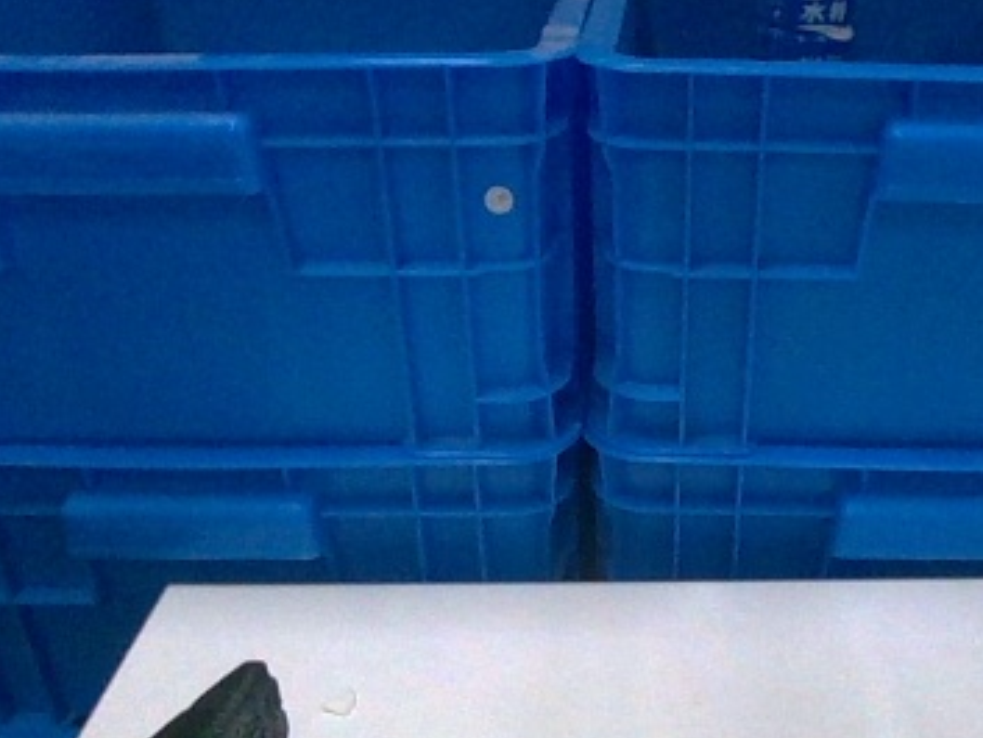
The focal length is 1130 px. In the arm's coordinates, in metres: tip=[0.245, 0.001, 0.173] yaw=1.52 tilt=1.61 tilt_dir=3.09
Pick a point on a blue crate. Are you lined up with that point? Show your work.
Blue crate: at (928, 243)
Where the gripper would land, going straight down: below the picture
Gap right in the picture ≈ 0.092 m
Gap up in the picture ≈ 0.328 m
Picture right, in the arm's axes = (cos(yaw), sin(yaw)) = (cos(1.52), sin(1.52)) = (0.051, 0.999)
Picture up, in the arm's axes = (-sin(yaw), cos(yaw)) = (-0.999, 0.051)
Move = gap right · picture right + gap up · picture up = 0.092 · (0.051, 0.999) + 0.328 · (-0.999, 0.051) = (-0.323, 0.109) m
New position = tip + move = (0.245, 0.001) + (-0.323, 0.109) = (-0.078, 0.110) m
Distance to move = √((-0.323)² + 0.109²) = 0.341 m
Lined up (within 0.02 m)? 0.341 ≥ 0.02, so no
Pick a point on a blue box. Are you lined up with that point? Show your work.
Blue box: at (767, 511)
Where the gripper would land, going straight down: below the picture
Gap right in the picture ≈ 0.037 m
Gap up in the picture ≈ 0.331 m
Picture right, in the arm's axes = (cos(yaw), sin(yaw)) = (cos(1.52), sin(1.52)) = (0.051, 0.999)
Picture up, in the arm's axes = (-sin(yaw), cos(yaw)) = (-0.999, 0.051)
Move = gap right · picture right + gap up · picture up = 0.037 · (0.051, 0.999) + 0.331 · (-0.999, 0.051) = (-0.329, 0.054) m
New position = tip + move = (0.245, 0.001) + (-0.329, 0.054) = (-0.084, 0.055) m
Distance to move = √((-0.329)² + 0.054²) = 0.333 m
Lined up (within 0.02 m)? 0.333 ≥ 0.02, so no
